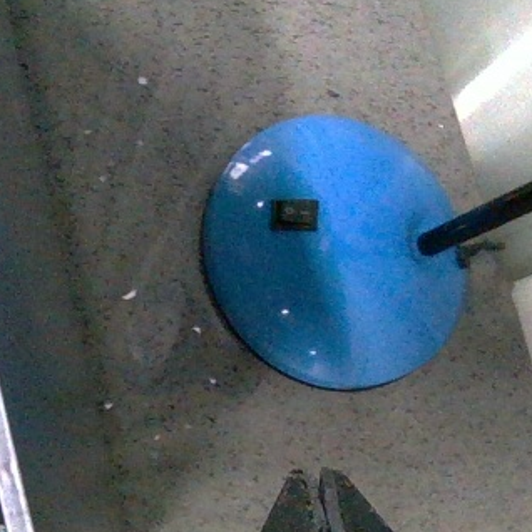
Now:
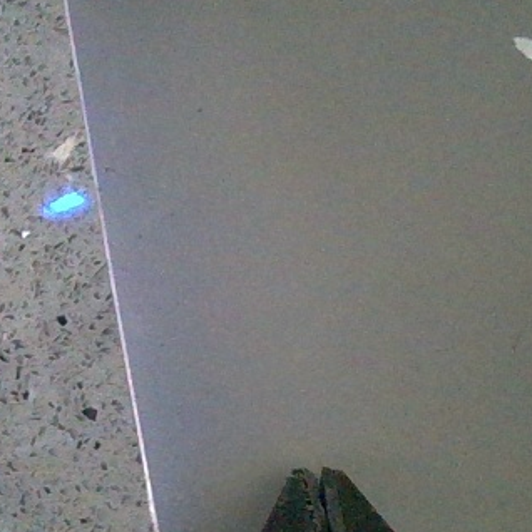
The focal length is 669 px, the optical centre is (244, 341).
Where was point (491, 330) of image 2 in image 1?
out of view
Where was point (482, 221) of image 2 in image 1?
out of view
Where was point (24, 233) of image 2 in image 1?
out of view
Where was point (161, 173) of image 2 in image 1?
out of view
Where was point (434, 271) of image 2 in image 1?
out of view
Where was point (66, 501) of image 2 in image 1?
out of view
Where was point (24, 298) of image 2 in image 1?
out of view
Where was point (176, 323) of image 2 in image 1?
out of view
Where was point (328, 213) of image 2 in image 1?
out of view
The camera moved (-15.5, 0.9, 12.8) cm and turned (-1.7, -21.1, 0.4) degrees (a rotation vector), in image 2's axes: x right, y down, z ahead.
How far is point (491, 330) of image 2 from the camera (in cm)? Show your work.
Match in image 1: out of view, so can't triangulate
Depth ≈ 11.6 cm
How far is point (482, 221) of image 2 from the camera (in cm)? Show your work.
Match in image 1: out of view, so can't triangulate
Depth ≈ 12.2 cm
